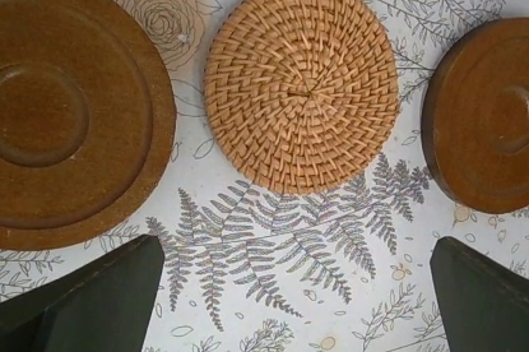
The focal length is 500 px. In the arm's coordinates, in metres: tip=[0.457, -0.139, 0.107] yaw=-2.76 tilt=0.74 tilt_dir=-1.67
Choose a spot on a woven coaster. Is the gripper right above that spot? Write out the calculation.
Woven coaster: at (300, 69)
Where the gripper would land: (221, 181)
Gap right in the picture ≈ 0.037 m
Gap up in the picture ≈ 0.052 m
Picture right, in the arm's axes = (cos(yaw), sin(yaw)) = (cos(-2.76), sin(-2.76)) = (-0.928, -0.372)
Picture up, in the arm's axes = (-sin(yaw), cos(yaw)) = (0.372, -0.928)
Move = gap right × picture right + gap up × picture up = 0.037 × (-0.928, -0.372) + 0.052 × (0.372, -0.928) = (-0.015, -0.062) m
Target = tip + move = (0.457, -0.139) + (-0.015, -0.062) = (0.442, -0.201) m
Distance to move = √((-0.015)² + (-0.062)²) = 0.064 m
Lined up (within 0.02 m)? 0.064 ≥ 0.02, so no
